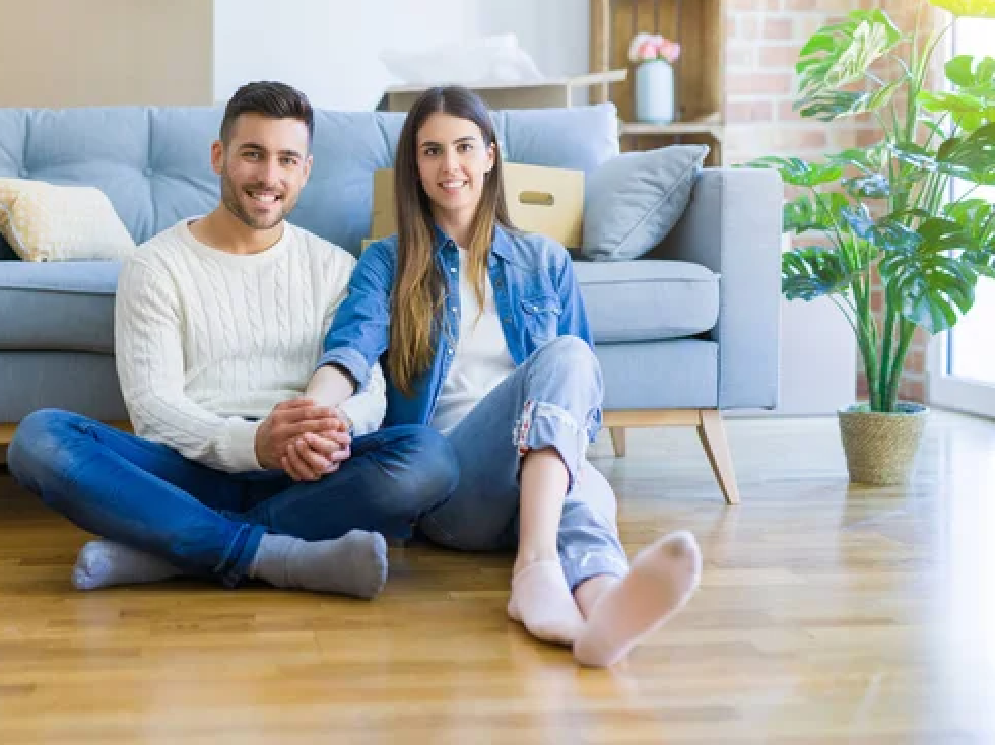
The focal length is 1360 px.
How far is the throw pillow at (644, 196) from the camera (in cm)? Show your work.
Edges: (586, 178), (698, 177)
True span ≈ 22.4 cm
Apparent span = √((698 - 586)² + (178 - 177)²) = 112 px
Distance from the camera = focal length × true span / apparent span = 1360 × 22.4 / 112 = 272.0 cm
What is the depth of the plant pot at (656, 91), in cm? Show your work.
Edges: (654, 59), (655, 124)
True span ≈ 21.5 cm
Apparent span = √((655 - 654)² + (124 - 59)²) = 65 px
Distance from the camera = focal length × true span / apparent span = 1360 × 21.5 / 65 = 449.8 cm
